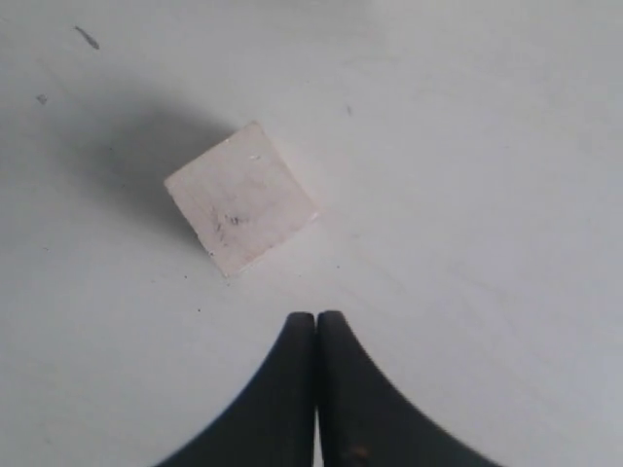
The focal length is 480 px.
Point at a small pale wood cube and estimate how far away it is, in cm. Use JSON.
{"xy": [243, 203], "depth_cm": 16.2}
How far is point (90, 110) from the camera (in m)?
0.20
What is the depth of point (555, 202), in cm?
20.1
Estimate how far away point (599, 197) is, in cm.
20.1
